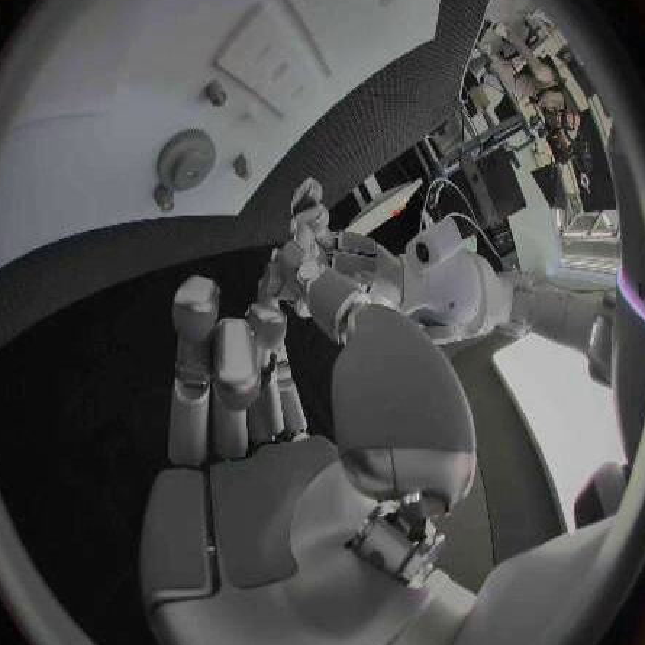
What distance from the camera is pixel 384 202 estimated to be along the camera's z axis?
119.1cm

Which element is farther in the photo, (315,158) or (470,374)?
(470,374)

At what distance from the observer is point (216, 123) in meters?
0.13

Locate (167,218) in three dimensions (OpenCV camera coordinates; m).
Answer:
(-0.201, -0.112, 0.192)

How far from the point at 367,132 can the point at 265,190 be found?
0.729 ft

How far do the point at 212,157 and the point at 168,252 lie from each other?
181 millimetres

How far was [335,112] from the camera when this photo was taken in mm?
222

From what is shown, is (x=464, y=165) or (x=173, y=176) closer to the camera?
(x=173, y=176)

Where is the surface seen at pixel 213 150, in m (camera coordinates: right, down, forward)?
(-0.108, -0.142, 0.150)

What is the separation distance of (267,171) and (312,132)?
8.5 centimetres

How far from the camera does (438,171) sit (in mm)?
888

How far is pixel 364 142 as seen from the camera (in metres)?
0.35

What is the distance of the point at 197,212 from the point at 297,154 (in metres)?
0.17

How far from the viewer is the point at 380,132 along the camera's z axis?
0.34m

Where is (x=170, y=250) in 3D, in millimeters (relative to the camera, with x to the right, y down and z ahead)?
(-248, -97, 251)

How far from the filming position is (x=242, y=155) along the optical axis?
0.19 metres

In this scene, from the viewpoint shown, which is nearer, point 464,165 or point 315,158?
point 315,158

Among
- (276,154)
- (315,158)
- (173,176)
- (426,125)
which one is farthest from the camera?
(426,125)

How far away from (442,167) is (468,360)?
1.86 metres

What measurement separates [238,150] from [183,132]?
0.257 feet

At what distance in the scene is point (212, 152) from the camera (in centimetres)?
15.0

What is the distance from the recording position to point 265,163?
242 mm

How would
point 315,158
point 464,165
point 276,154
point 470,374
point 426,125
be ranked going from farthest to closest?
point 470,374, point 464,165, point 426,125, point 315,158, point 276,154
